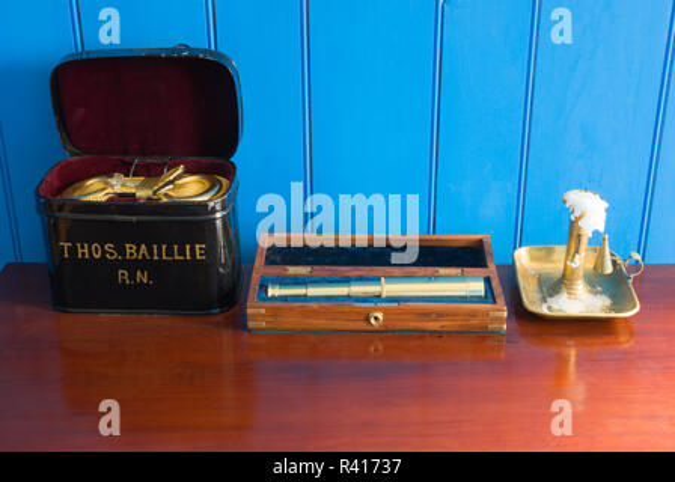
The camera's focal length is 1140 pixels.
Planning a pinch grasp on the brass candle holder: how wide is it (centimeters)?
roughly 13 cm
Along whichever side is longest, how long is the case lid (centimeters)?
roughly 21 cm
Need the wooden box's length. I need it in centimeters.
roughly 27 cm
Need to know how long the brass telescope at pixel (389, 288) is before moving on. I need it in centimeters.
roughly 23 cm
